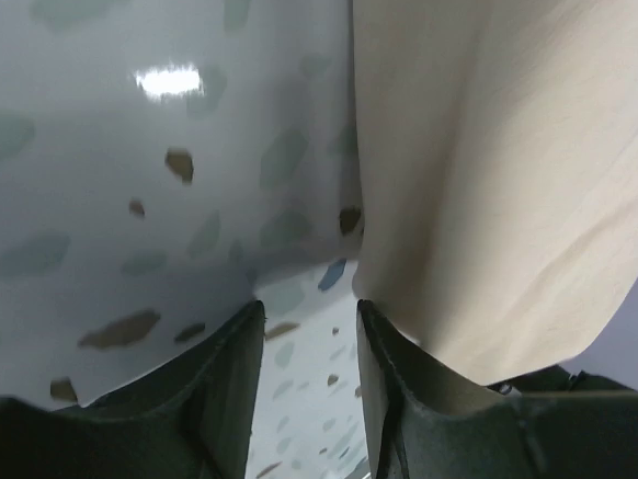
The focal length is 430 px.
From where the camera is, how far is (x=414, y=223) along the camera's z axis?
0.123 metres

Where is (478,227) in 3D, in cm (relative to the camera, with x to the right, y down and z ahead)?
(4.0, -0.3, 10.7)

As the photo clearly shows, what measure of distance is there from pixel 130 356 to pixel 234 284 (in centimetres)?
3.6

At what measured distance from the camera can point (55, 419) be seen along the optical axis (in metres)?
0.040

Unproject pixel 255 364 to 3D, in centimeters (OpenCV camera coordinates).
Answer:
(-1.9, 3.8, 13.0)

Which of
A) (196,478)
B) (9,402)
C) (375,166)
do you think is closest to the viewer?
(9,402)

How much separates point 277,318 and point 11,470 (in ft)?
0.426

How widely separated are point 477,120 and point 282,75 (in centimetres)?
4.9

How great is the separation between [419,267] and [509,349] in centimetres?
4.6

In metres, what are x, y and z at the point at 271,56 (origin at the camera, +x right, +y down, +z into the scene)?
(-0.011, -0.044, 0.102)

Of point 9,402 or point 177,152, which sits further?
point 177,152

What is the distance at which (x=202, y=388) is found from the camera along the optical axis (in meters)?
0.079

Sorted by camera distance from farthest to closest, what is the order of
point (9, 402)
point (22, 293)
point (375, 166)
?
point (375, 166) > point (22, 293) > point (9, 402)

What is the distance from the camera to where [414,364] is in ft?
0.293

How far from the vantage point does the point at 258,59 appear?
100mm

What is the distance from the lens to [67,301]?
0.339 ft

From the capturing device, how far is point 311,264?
0.159 metres

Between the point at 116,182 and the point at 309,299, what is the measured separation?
0.310 ft

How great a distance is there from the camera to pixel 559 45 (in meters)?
0.084

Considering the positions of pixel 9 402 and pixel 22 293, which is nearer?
pixel 9 402

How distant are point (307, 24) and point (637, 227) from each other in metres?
0.124

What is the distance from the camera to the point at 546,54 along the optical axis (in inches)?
3.35
